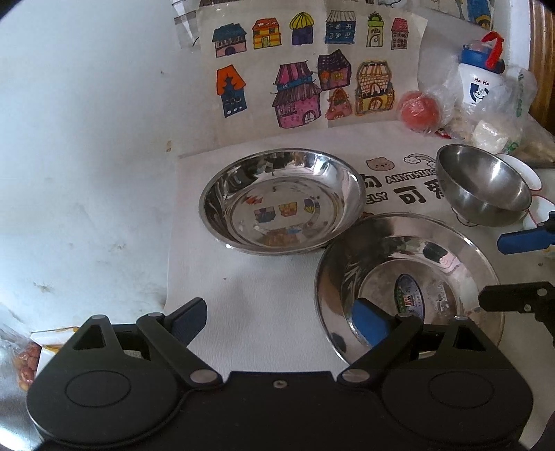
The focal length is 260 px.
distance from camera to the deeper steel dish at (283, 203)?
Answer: 27.3 centimeters, roughly.
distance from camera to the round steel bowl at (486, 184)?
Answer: 23.2 centimeters, roughly.
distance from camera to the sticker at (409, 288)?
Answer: 19.2 centimeters, roughly.
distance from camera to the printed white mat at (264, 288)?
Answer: 20.9 centimeters, roughly.
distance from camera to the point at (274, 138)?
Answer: 39.1 centimeters, roughly.
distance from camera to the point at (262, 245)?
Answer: 23.6 centimeters, roughly.
